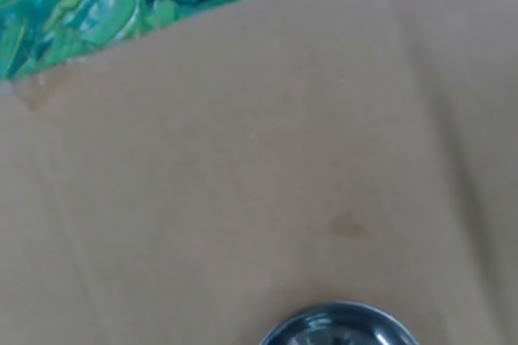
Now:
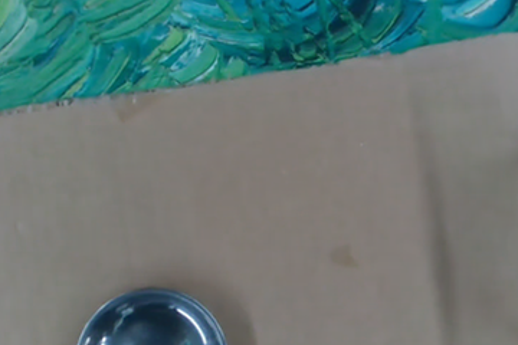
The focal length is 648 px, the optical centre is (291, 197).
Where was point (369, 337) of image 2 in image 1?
[396, 316]
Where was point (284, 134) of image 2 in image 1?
[242, 86]
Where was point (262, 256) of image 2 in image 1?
[246, 244]
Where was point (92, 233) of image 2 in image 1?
[29, 257]
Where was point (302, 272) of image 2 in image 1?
[300, 254]
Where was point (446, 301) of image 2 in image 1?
[484, 254]
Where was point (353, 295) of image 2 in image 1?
[367, 270]
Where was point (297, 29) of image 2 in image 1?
out of view
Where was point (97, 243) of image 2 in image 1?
[38, 269]
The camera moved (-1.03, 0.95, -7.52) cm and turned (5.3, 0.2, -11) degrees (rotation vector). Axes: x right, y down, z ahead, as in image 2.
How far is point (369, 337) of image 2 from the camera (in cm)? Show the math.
Same point in image 1: (396, 316)
Lens distortion: small
Corrected for the turn = (396, 316) rotated by (-5.3, -0.2, 11) degrees = (365, 397)
Shift in y = 397 − 337 = 60 px
Pixels from centre = 397 − 197 = 200 px
Depth = (focal length × move down − pixels from centre × move ahead) ÷ shift = (648 × 0.95 − 200 × (-7.52)) ÷ 60 = (615.6 − (-1504)) ÷ 60 = 2119.6 ÷ 60 = 35.3 cm
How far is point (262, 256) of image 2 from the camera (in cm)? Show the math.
Same point in image 1: (246, 244)
Lens distortion: small
Corrected for the turn = (246, 244) rotated by (-5.3, -0.2, 11) degrees = (229, 295)
Shift in y = 295 − 256 = 39 px
Pixels from centre = 295 − 197 = 98 px
Depth = (focal length × move down − pixels from centre × move ahead) ÷ shift = (648 × 0.95 − 98 × (-7.52)) ÷ 39 = (615.6 − (-736.96)) ÷ 39 = 1352.56 ÷ 39 = 34.7 cm
